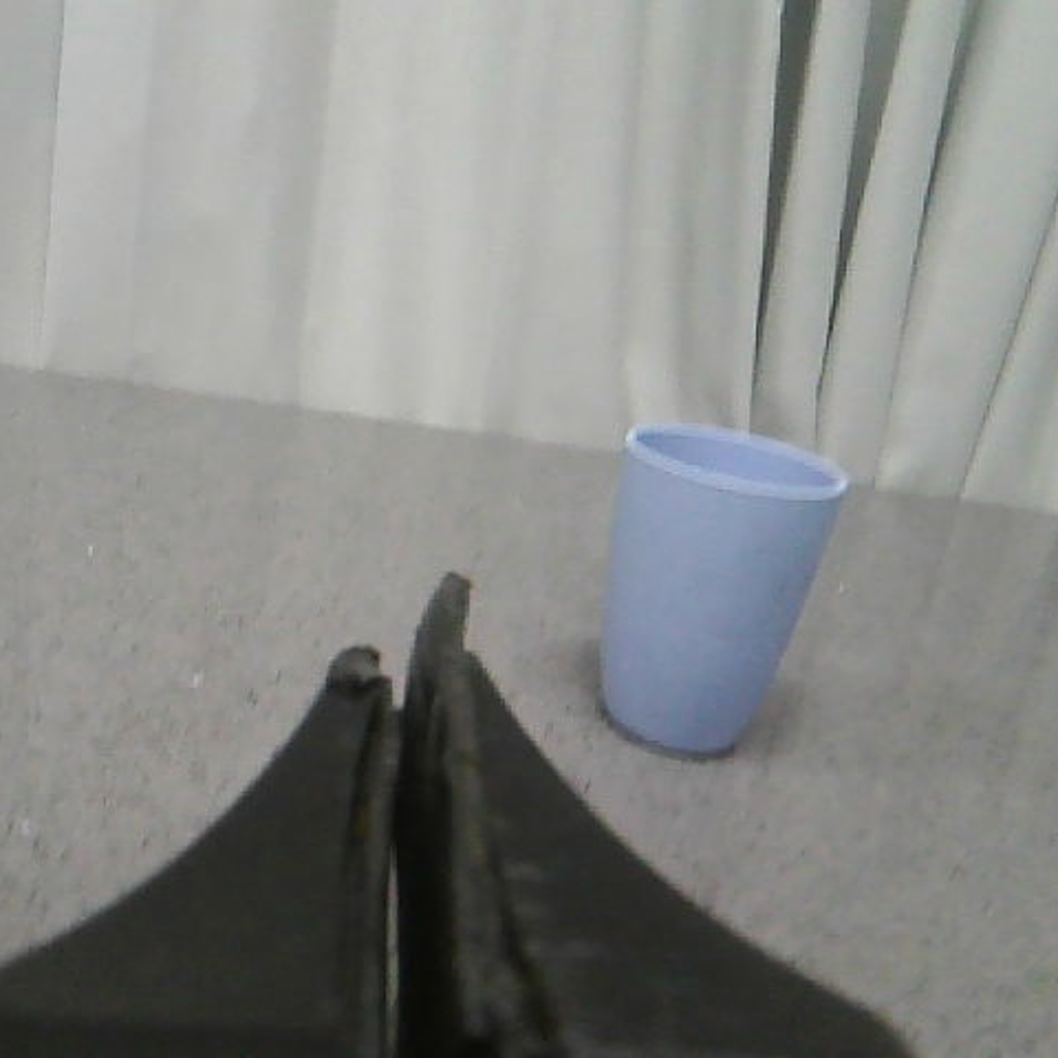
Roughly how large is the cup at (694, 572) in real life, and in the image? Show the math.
Actual span ~ 12.6 cm
Opposite edges: (633, 735), (748, 434)
Span in pixels = sqrt((748 - 633)**2 + (735 - 434)**2) = 322 px
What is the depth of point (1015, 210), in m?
0.78
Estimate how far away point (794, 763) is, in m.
0.41
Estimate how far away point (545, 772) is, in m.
0.09
